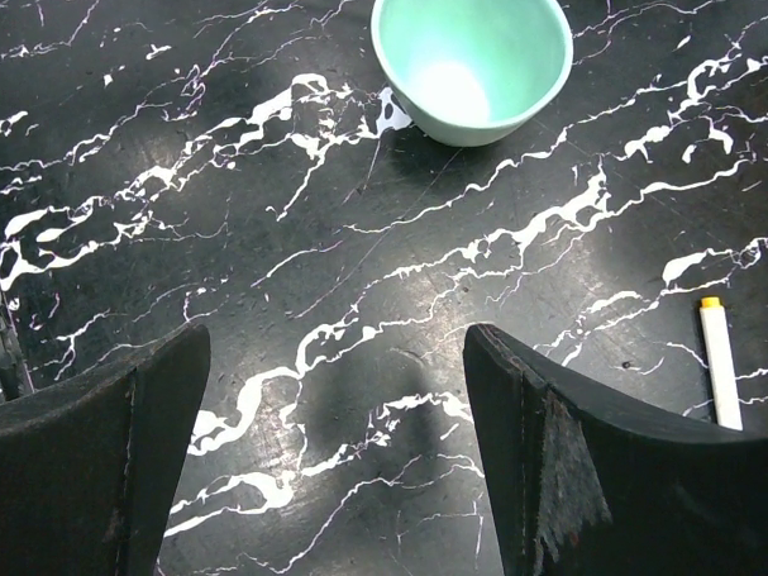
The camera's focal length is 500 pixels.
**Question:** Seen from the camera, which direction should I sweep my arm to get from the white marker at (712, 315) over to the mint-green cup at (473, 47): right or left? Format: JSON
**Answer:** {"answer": "left"}

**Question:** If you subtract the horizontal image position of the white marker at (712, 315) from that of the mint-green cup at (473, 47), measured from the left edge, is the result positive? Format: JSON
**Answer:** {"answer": "no"}

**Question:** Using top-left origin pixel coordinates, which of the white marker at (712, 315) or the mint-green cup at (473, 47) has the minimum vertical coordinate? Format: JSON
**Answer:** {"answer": "the mint-green cup"}

